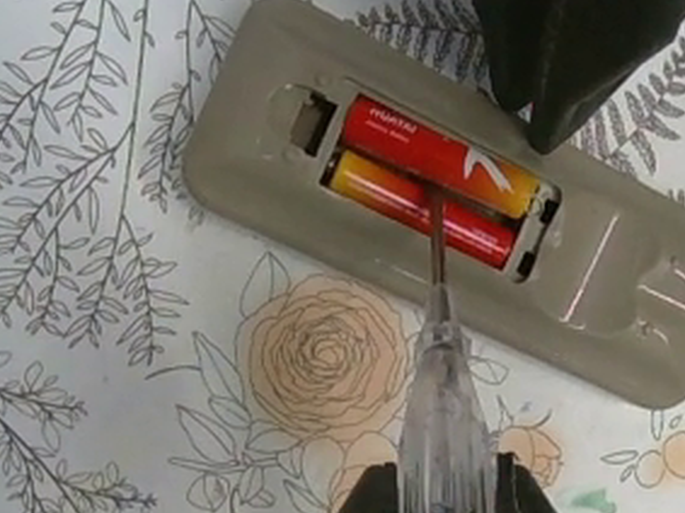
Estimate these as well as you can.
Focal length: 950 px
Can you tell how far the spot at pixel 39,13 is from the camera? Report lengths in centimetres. 21.6
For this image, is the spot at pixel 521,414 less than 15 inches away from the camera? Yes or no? Yes
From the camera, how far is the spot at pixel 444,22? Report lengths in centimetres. 23.0
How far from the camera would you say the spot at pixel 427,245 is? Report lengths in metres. 0.209
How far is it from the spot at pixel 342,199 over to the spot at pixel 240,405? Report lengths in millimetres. 55
